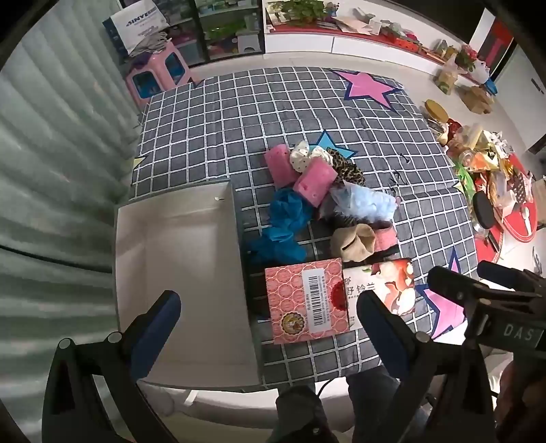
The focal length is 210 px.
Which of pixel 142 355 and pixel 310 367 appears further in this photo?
pixel 310 367

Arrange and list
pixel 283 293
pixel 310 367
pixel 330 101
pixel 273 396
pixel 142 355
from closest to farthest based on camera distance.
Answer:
pixel 142 355
pixel 283 293
pixel 310 367
pixel 330 101
pixel 273 396

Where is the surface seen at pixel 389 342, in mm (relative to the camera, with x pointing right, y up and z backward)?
(52, -47, -70)

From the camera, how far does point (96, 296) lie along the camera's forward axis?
2.141ft

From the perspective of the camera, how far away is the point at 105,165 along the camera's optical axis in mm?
818

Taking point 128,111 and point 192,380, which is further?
point 128,111

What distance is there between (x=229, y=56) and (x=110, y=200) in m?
1.378

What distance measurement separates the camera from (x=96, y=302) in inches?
25.27

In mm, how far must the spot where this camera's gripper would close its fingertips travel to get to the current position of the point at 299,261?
173

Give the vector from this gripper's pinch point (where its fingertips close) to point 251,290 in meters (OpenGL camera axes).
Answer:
(-0.027, -0.061, -0.203)

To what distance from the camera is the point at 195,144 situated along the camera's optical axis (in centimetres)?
41.1

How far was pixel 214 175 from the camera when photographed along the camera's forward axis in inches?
15.26

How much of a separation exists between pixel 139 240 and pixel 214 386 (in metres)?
0.279

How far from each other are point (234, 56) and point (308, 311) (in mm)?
1819

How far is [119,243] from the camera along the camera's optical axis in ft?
0.902

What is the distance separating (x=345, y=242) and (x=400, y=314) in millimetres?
149

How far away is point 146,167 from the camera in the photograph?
40.2 centimetres

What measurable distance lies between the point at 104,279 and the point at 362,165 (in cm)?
105.4

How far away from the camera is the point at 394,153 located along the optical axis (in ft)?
1.304

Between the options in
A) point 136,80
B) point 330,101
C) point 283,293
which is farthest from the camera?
point 136,80

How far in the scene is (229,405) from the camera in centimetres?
70.7

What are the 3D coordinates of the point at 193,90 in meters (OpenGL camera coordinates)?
(-0.206, 0.391, -0.456)

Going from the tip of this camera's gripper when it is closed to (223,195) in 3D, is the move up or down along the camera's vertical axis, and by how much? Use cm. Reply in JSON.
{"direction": "up", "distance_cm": 9.1}

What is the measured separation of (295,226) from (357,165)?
0.203 meters

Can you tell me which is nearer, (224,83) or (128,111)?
(224,83)

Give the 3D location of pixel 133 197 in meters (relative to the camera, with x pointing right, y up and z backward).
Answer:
(-0.294, 0.076, -0.385)

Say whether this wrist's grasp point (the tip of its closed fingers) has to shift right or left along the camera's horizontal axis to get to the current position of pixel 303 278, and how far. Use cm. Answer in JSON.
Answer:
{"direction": "right", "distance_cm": 3.4}
